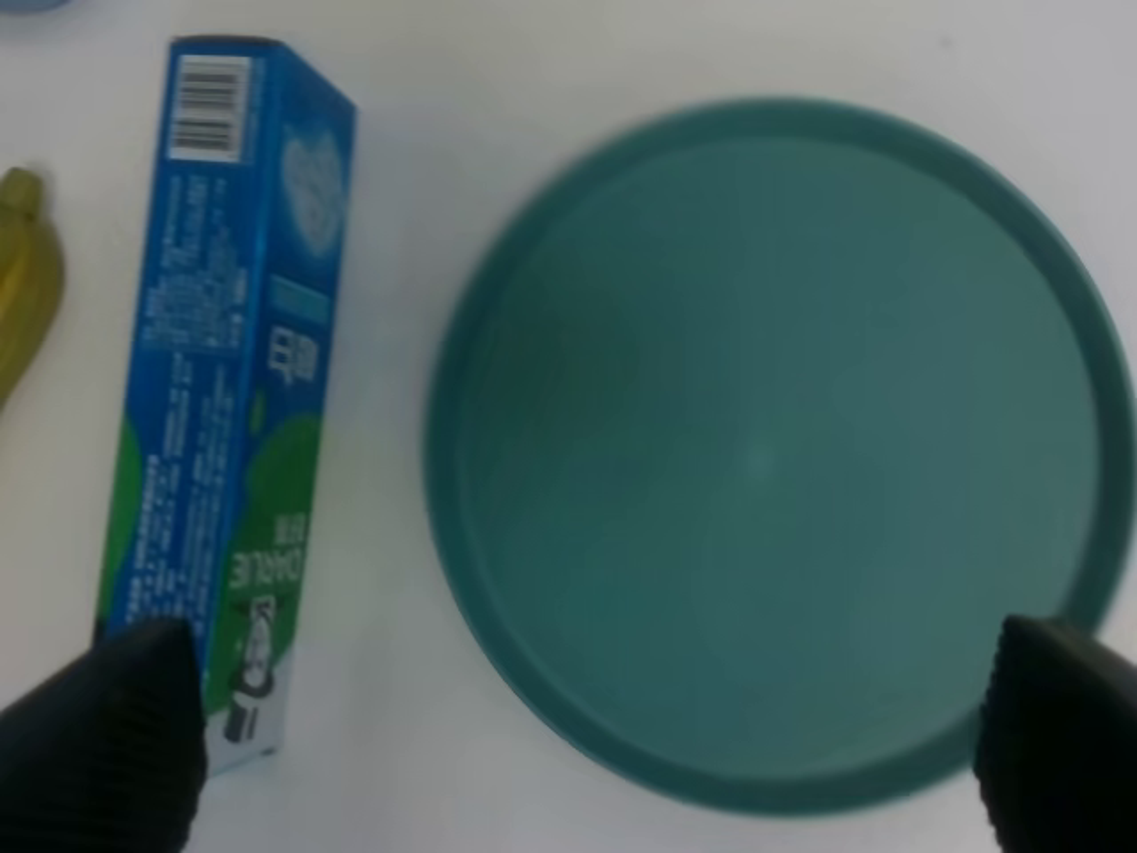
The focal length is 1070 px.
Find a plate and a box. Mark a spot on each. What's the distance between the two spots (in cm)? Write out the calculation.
Plate: at (763, 464), depth: about 35.6 cm
Box: at (221, 384), depth: about 34.3 cm
Gap across the image: about 17.8 cm
Depth gap = 35.6 - 34.3 = 1.3 cm
Distance = sqrt(gap across the image^2 + depth gap^2) = sqrt(17.8^2 + 1.3^2) = 17.8 cm
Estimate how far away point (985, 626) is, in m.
0.337
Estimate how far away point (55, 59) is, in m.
0.432
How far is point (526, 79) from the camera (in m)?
0.388
